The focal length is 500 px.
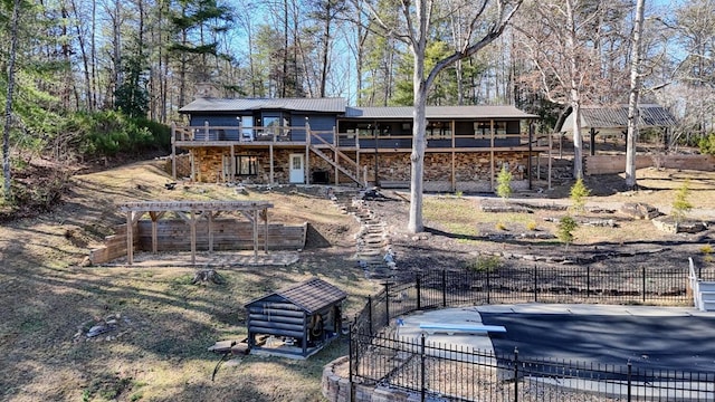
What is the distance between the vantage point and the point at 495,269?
46.5ft

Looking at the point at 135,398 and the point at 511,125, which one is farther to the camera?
the point at 511,125

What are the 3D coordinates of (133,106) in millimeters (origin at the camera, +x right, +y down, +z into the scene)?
(-14581, -6145, 32375)

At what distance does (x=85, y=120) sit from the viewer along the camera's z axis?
25719 millimetres

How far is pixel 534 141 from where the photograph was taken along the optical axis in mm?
29516

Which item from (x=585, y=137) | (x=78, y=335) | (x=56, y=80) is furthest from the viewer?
(x=585, y=137)

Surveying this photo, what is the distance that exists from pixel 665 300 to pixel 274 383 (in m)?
9.92

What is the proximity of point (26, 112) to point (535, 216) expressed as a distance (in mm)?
19850

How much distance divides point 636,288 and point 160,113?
40428 millimetres

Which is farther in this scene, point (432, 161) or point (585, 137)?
point (585, 137)

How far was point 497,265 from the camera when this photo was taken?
565 inches

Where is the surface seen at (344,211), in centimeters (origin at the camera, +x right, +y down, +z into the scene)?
(-54, 45, 2091)

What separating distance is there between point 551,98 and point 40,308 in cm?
2891

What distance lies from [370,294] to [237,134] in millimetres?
16555

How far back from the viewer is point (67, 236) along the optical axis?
15.7 meters

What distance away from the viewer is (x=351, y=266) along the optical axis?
15.1 m

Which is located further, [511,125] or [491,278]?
[511,125]

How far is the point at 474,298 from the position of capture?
12727 mm

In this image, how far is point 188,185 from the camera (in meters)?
22.5

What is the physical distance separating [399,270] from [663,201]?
16.2 m

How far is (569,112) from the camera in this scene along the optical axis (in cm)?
3884

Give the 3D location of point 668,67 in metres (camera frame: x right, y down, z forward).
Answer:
(17.10, -7.34, 27.33)

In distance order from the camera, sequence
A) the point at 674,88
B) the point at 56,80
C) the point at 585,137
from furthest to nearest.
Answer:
the point at 585,137
the point at 674,88
the point at 56,80
